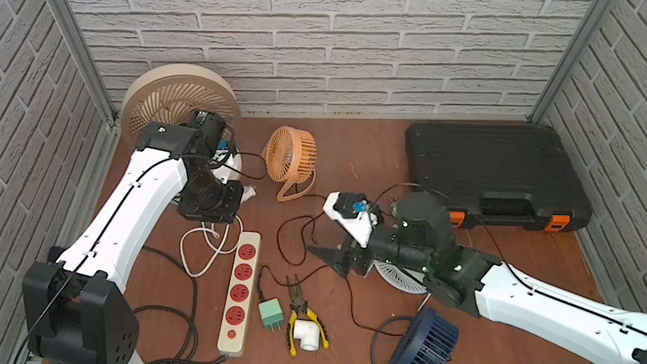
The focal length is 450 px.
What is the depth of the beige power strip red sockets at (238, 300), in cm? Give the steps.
True size ~ 22.4 cm
Endpoints: (229, 357), (247, 243)
Size in the image = sqrt((247 - 229)**2 + (357 - 243)**2) = 115 px
Depth = focal length * true size / size in the image = 450 * 22.4 / 115 = 87.7 cm
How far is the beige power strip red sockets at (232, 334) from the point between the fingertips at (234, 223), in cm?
20.9
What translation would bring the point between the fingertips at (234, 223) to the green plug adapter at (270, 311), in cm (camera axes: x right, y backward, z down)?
6.2, -5.0, 17.8
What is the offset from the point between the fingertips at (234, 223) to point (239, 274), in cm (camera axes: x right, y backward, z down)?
-0.3, -8.8, 11.7
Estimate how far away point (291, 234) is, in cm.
100.0
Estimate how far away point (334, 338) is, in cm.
85.6
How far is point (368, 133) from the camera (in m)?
1.196
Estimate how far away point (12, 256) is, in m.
0.856
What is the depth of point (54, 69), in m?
1.002
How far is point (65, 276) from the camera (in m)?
0.450
